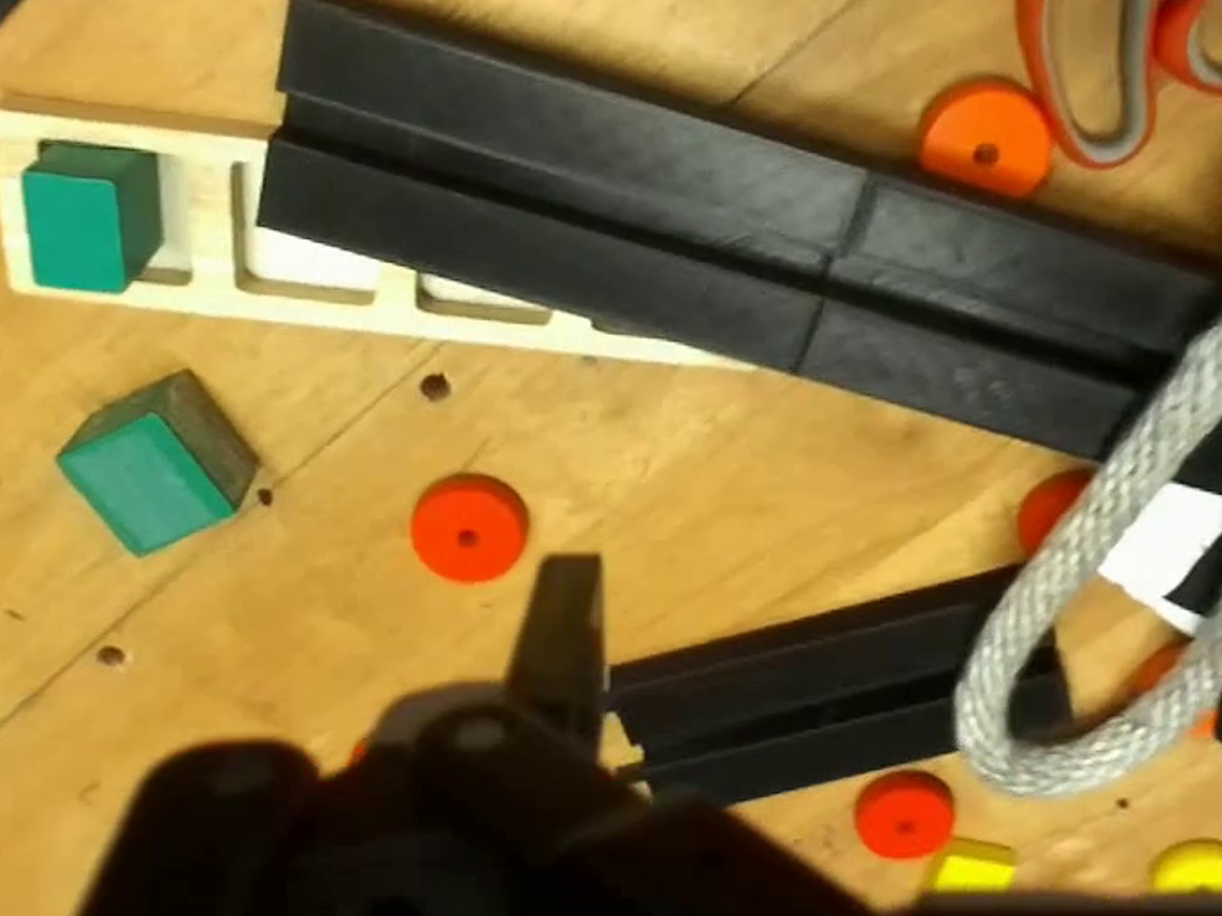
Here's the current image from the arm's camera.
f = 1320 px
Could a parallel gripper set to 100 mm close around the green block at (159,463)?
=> yes
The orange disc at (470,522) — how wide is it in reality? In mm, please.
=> 37
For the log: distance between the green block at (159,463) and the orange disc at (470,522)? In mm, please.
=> 94
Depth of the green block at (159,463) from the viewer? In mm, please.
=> 387
